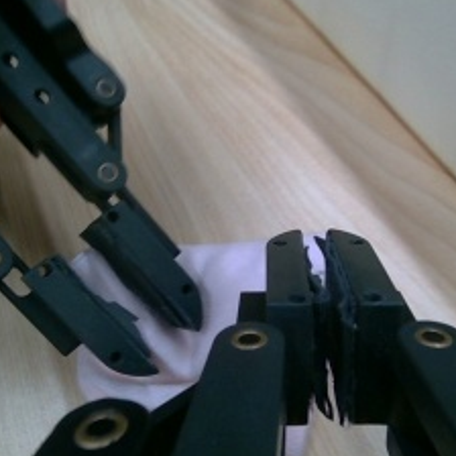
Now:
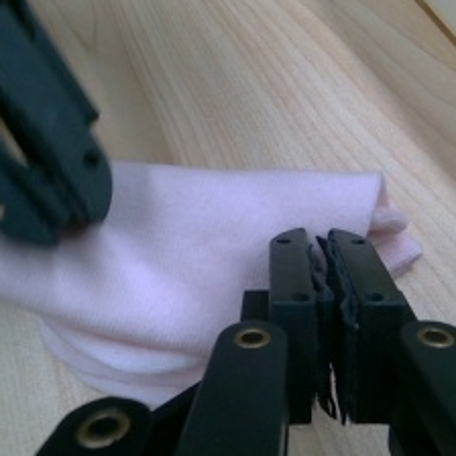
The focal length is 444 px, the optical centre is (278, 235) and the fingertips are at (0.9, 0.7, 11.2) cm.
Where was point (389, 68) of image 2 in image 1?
[351, 151]
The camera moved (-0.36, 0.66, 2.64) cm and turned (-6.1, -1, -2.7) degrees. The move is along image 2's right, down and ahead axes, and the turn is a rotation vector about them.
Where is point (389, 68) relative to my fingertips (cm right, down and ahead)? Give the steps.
Same point in image 1: (351, 151)
Lens distortion: small
Corrected for the turn = (351, 151) rotated by (6.1, 1, 2.7) degrees = (366, 104)
Disparity in y = 104 − 68 = 36 px
Pixels from centre = 104 − 235 = -131 px
Depth = (focal length × move down − pixels from centre × move ahead) ÷ disparity = (444 × 0.66 − (-131) × 2.64) ÷ 36 = (293.04 − (-345.84)) ÷ 36 = 638.88 ÷ 36 = 17.7 cm
Right of the camera = (x − centre x) × depth ÷ focal length = (389 − 278) × 17.7 ÷ 444 = 4.4 cm
Down from the camera = (y − centre y) × depth ÷ focal length = (68 − 235) × 17.7 ÷ 444 = -6.7 cm
From the fingertips = (right, down, depth) − fingertips = (4.4, -6.7, 17.7) − (0.9, 0.7, 11.2) = (3.5, -7.4, 6.5) cm
Is that point where the fingertips would close? no
